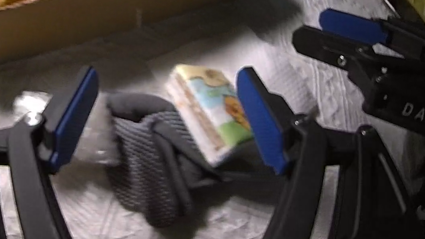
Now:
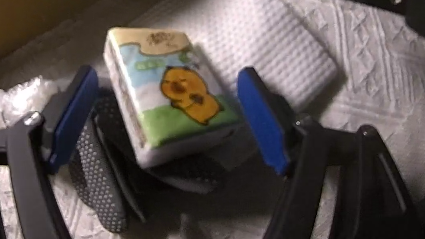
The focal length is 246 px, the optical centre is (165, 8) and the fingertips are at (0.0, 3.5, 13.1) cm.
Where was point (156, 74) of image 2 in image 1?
[219, 100]
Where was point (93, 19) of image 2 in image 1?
[127, 44]
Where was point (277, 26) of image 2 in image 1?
[282, 72]
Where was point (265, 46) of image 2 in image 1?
[273, 84]
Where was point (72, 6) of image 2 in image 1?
[110, 29]
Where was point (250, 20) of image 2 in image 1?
[263, 66]
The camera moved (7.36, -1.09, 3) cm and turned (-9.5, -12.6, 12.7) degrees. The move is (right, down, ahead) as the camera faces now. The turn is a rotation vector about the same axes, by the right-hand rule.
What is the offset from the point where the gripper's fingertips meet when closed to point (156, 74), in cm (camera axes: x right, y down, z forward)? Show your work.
Same point in image 1: (219, 100)
Lens distortion: small
With the camera's turn undone = (219, 100) rotated by (9.5, 12.6, -12.7) degrees = (291, 41)
Shift in x = 291 − 156 = 135 px
Pixels from centre = 291 − 165 = 126 px
Depth = (focal length × move right − pixels from centre × move ahead) ÷ shift = (246 × 7.36 − 126 × 3) ÷ 135 = (1810.56 − 378) ÷ 135 = 1432.56 ÷ 135 = 10.6 cm
Right of the camera = (x − centre x) × depth ÷ focal length = (156 − 165) × 10.6 ÷ 246 = -0.4 cm
Down from the camera = (y − centre y) × depth ÷ focal length = (74 − 8) × 10.6 ÷ 246 = 2.8 cm
Offset = (right, down, depth) − fingertips = (-0.4, 2.8, 10.6) − (0.0, 3.5, 13.1) = (-0.4, -0.7, -2.5) cm
Would closing now pinch that exact spot? maybe
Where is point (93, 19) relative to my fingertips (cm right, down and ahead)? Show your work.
Same point in image 1: (127, 44)
Lens distortion: small
With the camera's turn undone = (127, 44) rotated by (9.5, 12.6, -12.7) degrees = (185, 4)
Shift in x = 185 − 93 = 92 px
Pixels from centre = 185 − 165 = 20 px
Depth = (focal length × move right − pixels from centre × move ahead) ÷ shift = (246 × 7.36 − 20 × 3) ÷ 92 = (1810.56 − 60) ÷ 92 = 1750.56 ÷ 92 = 19.0 cm
Right of the camera = (x − centre x) × depth ÷ focal length = (93 − 165) × 19.0 ÷ 246 = -5.6 cm
Down from the camera = (y − centre y) × depth ÷ focal length = (19 − 8) × 19.0 ÷ 246 = 0.8 cm
Offset = (right, down, depth) − fingertips = (-5.6, 0.8, 19.0) − (0.0, 3.5, 13.1) = (-5.6, -2.7, 5.9) cm
Would closing now pinch that exact spot? no
